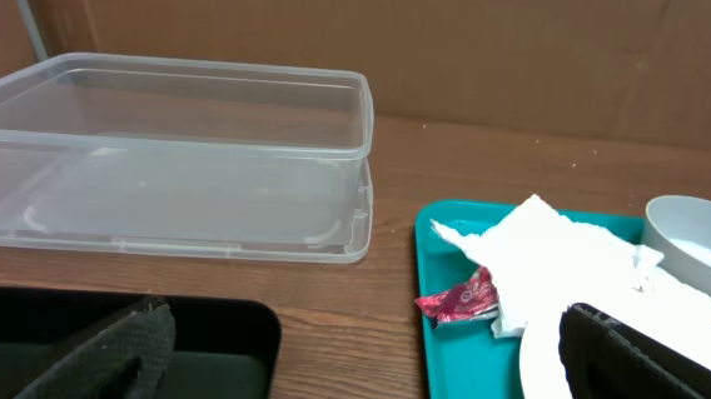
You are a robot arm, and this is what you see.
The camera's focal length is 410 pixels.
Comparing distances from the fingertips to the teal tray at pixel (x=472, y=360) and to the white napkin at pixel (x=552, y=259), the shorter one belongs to the teal tray.
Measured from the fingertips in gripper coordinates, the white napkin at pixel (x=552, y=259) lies 15.0 cm to the right, 13.7 cm down and 19.9 cm forward.
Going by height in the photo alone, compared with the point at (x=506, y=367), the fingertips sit higher.
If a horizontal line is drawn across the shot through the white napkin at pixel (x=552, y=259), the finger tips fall below it.
